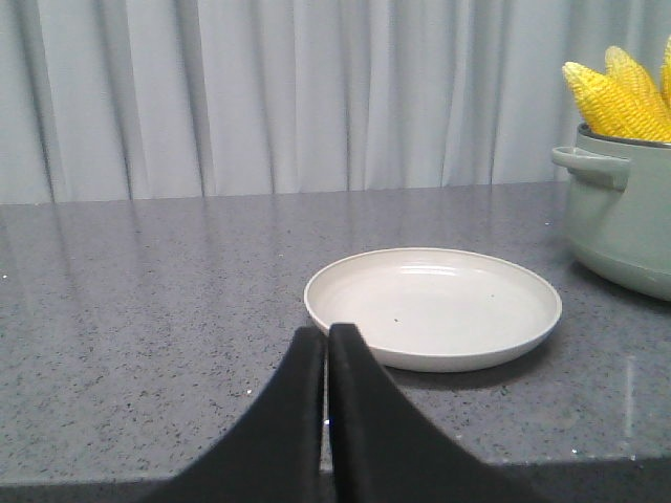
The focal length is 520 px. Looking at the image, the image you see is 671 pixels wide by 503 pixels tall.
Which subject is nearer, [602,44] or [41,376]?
[41,376]

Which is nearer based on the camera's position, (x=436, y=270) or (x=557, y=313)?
(x=557, y=313)

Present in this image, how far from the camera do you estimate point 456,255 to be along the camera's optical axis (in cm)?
49.7

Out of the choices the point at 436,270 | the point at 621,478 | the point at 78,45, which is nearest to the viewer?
the point at 621,478

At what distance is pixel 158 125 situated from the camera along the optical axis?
2.783 ft

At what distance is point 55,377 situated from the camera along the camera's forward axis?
0.377 metres

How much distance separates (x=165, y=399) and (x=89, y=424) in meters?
0.046

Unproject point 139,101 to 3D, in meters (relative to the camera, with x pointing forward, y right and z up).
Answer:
(0.834, -0.290, 0.207)

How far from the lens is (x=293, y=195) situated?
86.8 centimetres

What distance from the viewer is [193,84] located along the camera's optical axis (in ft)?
2.767

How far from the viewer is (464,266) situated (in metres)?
0.488

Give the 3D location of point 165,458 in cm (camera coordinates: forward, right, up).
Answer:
(29.3, -8.8, -12.8)

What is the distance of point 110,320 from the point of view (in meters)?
0.459

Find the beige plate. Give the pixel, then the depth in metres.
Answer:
(432,306), 0.433 metres

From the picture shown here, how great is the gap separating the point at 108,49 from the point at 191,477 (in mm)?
892

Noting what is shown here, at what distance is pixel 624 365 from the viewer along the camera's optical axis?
0.355 meters

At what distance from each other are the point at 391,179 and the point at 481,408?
597 mm

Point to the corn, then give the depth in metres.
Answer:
(620, 94), 0.454 metres

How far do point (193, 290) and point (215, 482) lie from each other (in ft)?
1.523
